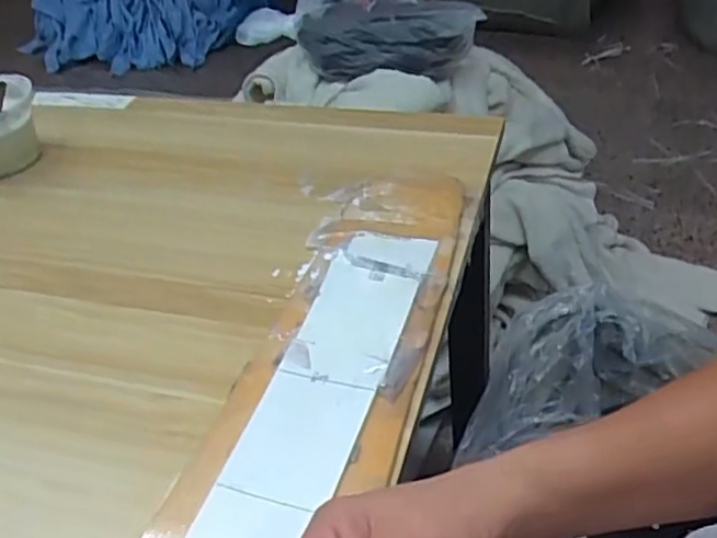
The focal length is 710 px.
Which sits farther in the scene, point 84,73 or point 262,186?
point 84,73

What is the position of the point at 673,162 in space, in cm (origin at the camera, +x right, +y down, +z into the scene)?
(81.4, -27.5, 180.8)

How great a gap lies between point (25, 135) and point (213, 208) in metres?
0.247

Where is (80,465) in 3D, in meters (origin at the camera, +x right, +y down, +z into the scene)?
(-0.184, 0.130, 0.480)

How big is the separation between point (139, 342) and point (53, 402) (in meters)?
0.076

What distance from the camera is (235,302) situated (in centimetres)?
58.3

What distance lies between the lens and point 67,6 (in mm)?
2390

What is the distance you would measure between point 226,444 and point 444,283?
0.680ft

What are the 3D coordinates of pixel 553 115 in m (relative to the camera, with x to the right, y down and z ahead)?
(0.366, -0.288, 1.324)

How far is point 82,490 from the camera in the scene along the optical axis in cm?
46.4

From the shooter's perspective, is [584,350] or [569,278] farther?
[569,278]

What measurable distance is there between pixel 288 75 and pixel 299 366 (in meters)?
0.729

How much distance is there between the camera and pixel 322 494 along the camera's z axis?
44.5 centimetres

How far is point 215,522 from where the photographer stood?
430 millimetres

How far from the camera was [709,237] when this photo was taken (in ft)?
5.183

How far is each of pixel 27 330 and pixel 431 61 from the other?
712 millimetres

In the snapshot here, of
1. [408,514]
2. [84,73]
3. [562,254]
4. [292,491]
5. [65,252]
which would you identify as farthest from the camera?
[84,73]

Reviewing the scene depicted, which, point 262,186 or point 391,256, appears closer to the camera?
point 391,256

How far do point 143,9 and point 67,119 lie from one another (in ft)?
5.390

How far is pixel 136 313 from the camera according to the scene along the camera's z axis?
58.9 cm

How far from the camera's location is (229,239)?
0.650 meters

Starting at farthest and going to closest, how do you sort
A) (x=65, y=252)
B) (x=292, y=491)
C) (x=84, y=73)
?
(x=84, y=73)
(x=65, y=252)
(x=292, y=491)

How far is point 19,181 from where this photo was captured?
0.763m
